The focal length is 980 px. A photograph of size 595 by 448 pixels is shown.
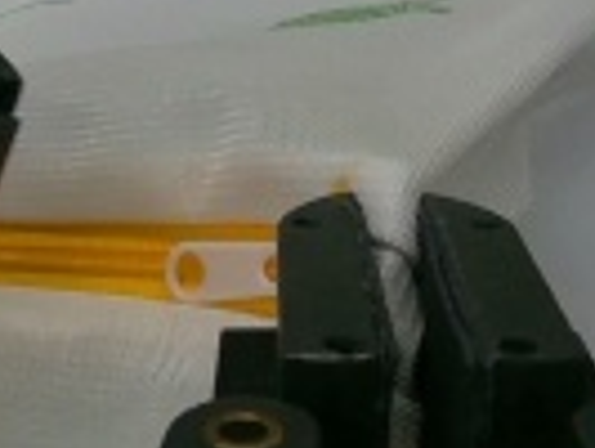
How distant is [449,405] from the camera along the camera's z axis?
0.264ft

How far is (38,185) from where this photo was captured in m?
0.149

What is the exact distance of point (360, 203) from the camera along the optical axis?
4.18 inches

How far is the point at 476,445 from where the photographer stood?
75mm

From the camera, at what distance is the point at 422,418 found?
88 mm

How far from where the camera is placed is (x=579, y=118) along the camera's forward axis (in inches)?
8.72

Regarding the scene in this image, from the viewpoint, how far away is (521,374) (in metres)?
0.073

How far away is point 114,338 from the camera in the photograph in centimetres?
18.2

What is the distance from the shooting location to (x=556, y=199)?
0.673 feet

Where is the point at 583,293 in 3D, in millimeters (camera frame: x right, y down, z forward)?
(55, 13, 188)
